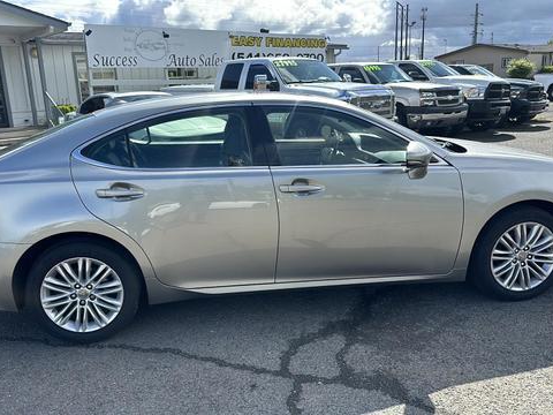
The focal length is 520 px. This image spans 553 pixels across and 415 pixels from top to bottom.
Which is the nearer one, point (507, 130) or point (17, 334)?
point (17, 334)

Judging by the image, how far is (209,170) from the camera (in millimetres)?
3429

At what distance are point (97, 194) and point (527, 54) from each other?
59.8 m

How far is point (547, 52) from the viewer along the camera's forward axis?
2279 inches

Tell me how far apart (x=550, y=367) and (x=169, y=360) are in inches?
89.8

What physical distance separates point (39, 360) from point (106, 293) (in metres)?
0.57

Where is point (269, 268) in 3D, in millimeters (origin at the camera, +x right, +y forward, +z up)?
(-52, 3556, -411)

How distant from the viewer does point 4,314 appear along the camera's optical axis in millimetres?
3888

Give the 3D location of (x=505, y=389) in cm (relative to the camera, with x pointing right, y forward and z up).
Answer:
(126, 295, -100)

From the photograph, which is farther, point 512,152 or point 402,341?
point 512,152

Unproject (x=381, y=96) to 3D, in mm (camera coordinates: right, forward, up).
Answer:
(2193, 11014, 2320)

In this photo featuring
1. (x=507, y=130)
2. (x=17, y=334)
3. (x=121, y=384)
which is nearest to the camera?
(x=121, y=384)

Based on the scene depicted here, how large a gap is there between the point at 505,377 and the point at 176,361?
76.4 inches

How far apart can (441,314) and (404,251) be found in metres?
0.55

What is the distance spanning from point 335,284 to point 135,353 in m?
1.43

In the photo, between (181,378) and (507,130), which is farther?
(507,130)

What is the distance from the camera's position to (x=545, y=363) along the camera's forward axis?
3181 mm

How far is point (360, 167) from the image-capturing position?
3601 millimetres

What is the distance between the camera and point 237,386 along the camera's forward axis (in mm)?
2978

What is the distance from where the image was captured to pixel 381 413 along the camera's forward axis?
2732 mm

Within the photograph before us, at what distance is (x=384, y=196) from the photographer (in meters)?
3.57

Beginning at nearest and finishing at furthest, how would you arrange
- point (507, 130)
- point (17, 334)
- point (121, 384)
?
1. point (121, 384)
2. point (17, 334)
3. point (507, 130)

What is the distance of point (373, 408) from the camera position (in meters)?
2.77
